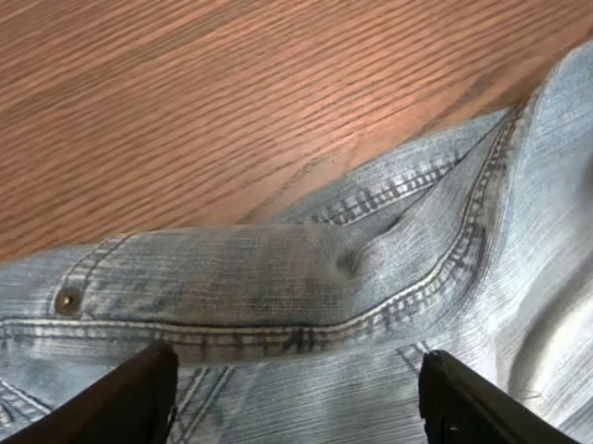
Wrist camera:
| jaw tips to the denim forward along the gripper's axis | 9.0 cm. |
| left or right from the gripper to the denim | Right. |
